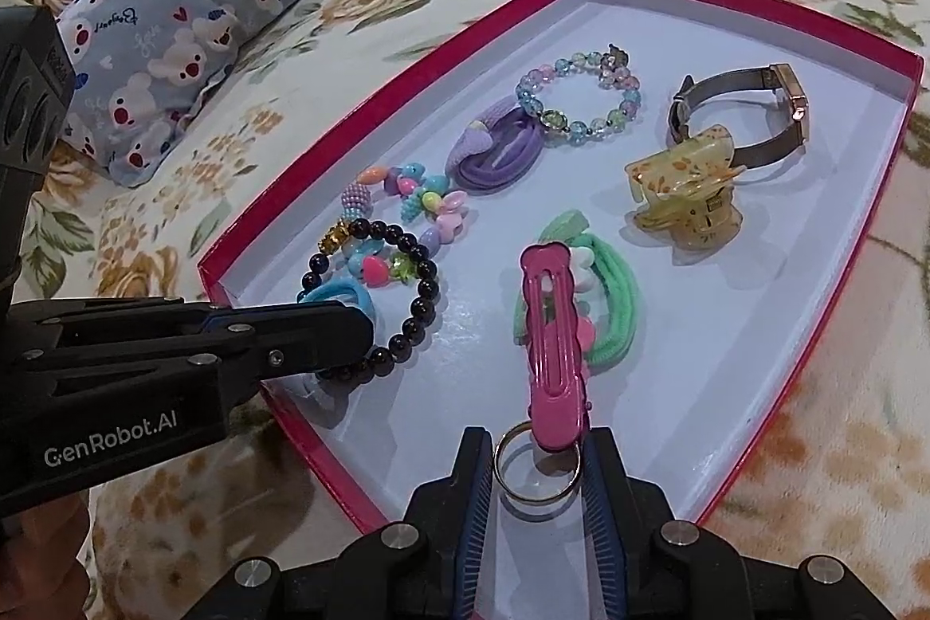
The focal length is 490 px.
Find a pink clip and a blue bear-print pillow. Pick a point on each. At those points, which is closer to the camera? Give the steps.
Pink clip: pixel (559, 400), depth ≈ 12.5 cm
Blue bear-print pillow: pixel (156, 29), depth ≈ 36.0 cm
Depths: 12.5 < 36.0
Closer to the camera: pink clip
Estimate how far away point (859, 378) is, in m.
0.119
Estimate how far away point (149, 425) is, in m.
0.074
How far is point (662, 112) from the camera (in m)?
0.199
